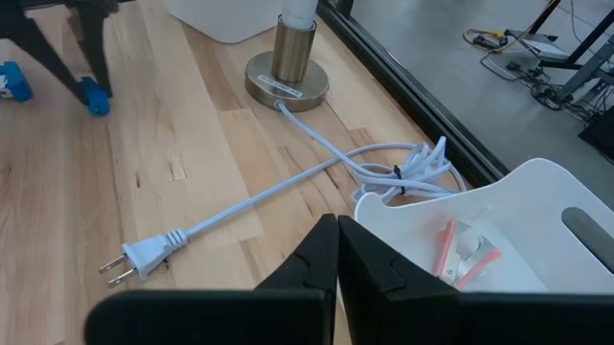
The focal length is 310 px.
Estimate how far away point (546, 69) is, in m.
2.67
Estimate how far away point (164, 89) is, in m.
0.33
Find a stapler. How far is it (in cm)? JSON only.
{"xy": [93, 96], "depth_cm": 27.6}
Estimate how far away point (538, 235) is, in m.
0.26
